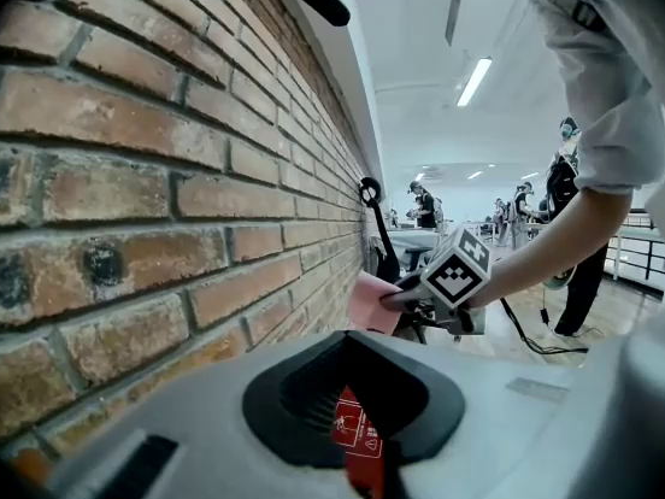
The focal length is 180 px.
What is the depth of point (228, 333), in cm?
18.9
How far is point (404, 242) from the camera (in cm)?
154.6
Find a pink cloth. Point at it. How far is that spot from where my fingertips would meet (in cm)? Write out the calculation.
Where the fingertips would meet: at (352, 328), depth ~ 11.0 cm
Pink cloth: at (366, 312), depth ~ 34.8 cm
Ahead = object depth - fingertip depth = 34.8 - 11.0 = 23.8 cm
Right of the fingertips ~ 4.6 cm
Down from the fingertips ~ 8.3 cm
Distance = sqrt(ahead**2 + right**2 + down**2) = sqrt(23.8**2 + 4.6**2 + 8.3**2) = 25.6 cm
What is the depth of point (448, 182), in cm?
439.1
